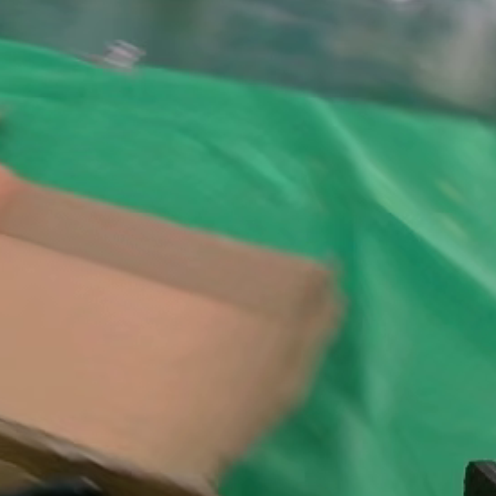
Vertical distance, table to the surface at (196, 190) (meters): 0.000
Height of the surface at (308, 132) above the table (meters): 0.030
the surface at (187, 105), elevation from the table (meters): 0.025
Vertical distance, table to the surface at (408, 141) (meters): 0.040
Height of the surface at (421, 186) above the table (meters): 0.025
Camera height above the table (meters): 0.199
